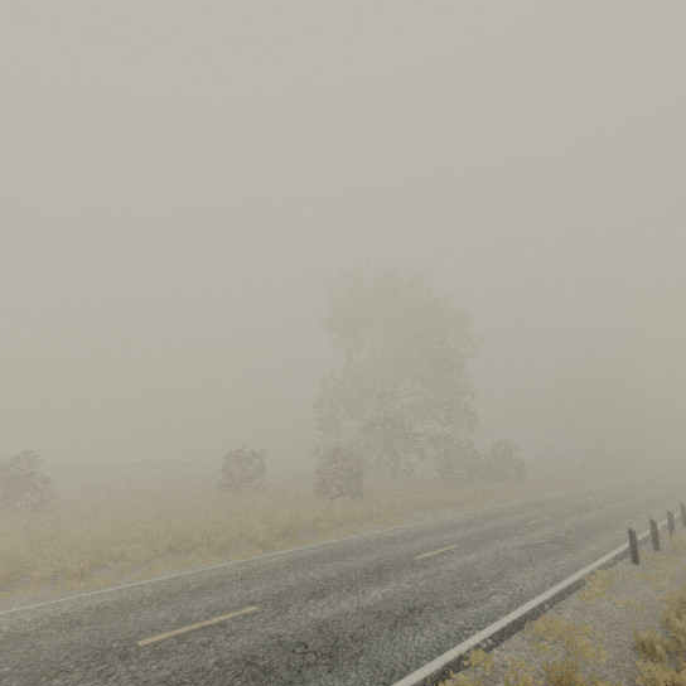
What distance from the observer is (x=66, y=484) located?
29835 mm

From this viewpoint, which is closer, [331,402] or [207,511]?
[207,511]

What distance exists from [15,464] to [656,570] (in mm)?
25859

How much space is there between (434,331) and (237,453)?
1688cm

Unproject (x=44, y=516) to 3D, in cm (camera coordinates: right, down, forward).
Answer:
(-1331, 785, 1872)

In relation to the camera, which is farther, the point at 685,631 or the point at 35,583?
the point at 35,583

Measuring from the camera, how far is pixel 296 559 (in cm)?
1184

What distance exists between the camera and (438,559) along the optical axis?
1153 cm

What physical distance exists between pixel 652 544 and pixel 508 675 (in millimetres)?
11836

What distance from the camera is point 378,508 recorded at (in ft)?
63.4

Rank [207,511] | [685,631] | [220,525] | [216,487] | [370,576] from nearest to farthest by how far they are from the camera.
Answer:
1. [685,631]
2. [370,576]
3. [220,525]
4. [207,511]
5. [216,487]

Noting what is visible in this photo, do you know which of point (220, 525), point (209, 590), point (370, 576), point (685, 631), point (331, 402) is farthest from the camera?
point (331, 402)

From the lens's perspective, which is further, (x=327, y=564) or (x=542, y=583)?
(x=327, y=564)

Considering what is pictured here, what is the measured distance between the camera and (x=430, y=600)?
8648 mm

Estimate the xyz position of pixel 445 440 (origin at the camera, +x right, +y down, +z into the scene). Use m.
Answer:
(8.48, 8.09, 32.41)

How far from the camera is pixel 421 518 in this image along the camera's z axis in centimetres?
1811

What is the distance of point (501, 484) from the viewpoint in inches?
1121

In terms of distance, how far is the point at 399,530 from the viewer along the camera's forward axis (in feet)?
51.5

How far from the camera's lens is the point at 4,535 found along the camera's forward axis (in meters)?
14.7
